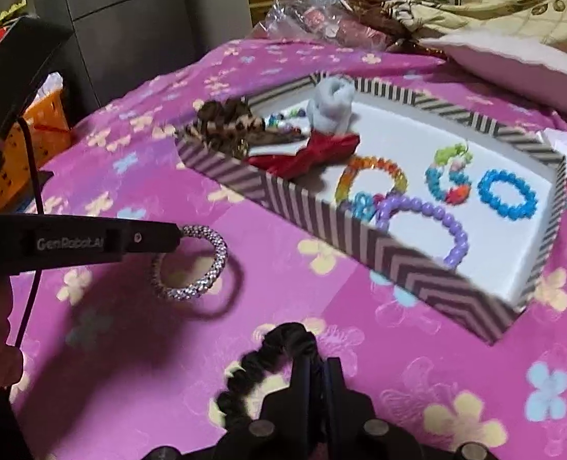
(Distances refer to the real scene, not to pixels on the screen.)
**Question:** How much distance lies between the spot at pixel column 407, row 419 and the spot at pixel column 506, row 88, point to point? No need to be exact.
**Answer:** ~593 millimeters.

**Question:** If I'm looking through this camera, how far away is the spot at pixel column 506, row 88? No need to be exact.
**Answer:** ~435 millimeters.

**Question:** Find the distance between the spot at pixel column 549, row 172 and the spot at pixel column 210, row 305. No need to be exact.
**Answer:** ~333 millimeters.

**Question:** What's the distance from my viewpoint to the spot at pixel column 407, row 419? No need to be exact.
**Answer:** ~120 millimeters.

